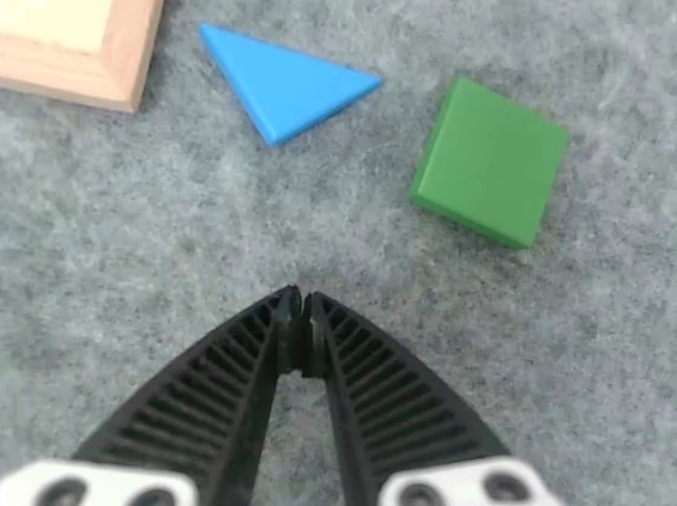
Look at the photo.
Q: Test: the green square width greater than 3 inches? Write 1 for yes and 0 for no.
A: 0
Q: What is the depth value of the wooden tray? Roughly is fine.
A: about 5 inches
